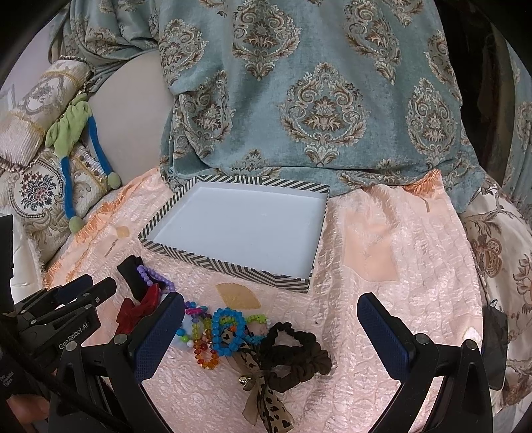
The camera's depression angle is 39°.
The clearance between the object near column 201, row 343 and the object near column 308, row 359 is 0.053m.
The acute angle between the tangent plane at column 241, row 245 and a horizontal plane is 0°.
